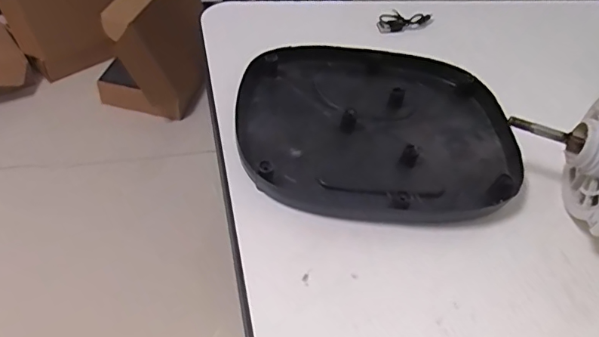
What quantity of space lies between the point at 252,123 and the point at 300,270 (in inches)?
5.25

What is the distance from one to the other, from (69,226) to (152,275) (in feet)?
0.892

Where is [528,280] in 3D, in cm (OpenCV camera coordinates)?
(15.7, 7.7, 33.1)

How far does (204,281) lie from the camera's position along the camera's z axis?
4.831 feet

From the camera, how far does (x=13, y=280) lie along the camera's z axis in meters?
1.392

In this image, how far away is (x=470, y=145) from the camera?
400mm

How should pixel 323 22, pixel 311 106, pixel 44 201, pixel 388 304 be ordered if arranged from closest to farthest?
pixel 388 304 < pixel 311 106 < pixel 323 22 < pixel 44 201

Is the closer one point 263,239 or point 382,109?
point 263,239

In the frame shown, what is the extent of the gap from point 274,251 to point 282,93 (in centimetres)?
16.1

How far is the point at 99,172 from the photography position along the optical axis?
1293mm

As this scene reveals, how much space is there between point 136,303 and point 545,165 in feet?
4.242

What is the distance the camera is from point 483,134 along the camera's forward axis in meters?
0.412

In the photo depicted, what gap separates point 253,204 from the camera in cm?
34.1

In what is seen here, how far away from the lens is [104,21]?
1.231 metres

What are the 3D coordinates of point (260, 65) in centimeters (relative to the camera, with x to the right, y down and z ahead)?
(-3.4, -9.0, 42.3)

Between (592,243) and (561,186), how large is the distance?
54 mm

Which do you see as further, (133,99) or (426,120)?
(133,99)

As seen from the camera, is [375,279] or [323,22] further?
[323,22]

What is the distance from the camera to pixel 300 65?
44.6 cm

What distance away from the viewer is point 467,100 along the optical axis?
443 millimetres

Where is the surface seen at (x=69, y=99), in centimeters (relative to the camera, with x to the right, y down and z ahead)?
(-66.2, -19.9, 138.7)

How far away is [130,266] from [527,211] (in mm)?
1274

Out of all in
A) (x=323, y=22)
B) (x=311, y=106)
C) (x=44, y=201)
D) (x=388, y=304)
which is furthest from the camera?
(x=44, y=201)
